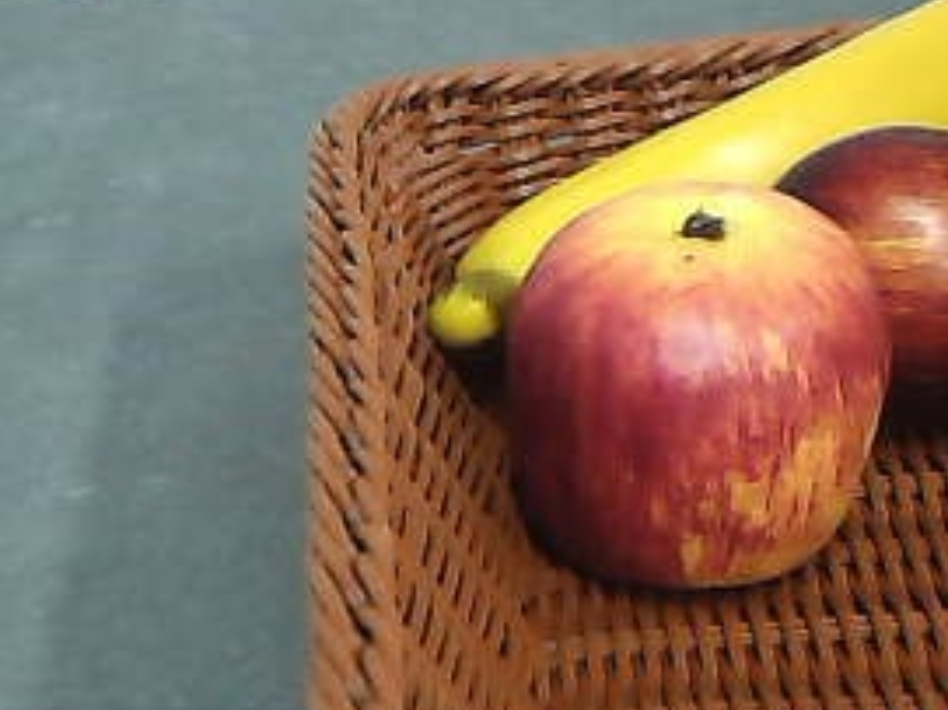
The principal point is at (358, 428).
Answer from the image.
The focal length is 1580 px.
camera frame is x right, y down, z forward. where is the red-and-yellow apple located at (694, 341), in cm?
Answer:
(5.6, -1.5, 26.6)
